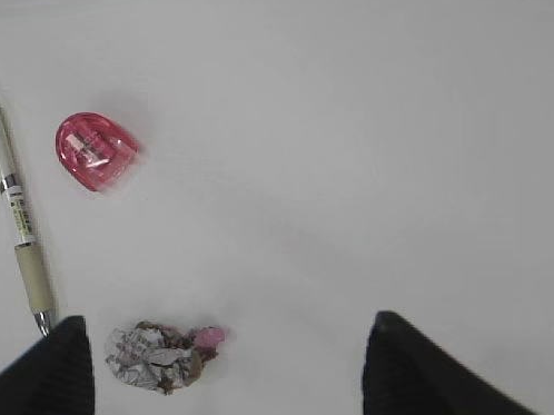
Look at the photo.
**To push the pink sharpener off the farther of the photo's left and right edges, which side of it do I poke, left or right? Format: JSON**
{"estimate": "left"}

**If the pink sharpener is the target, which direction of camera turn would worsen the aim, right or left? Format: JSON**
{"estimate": "right"}

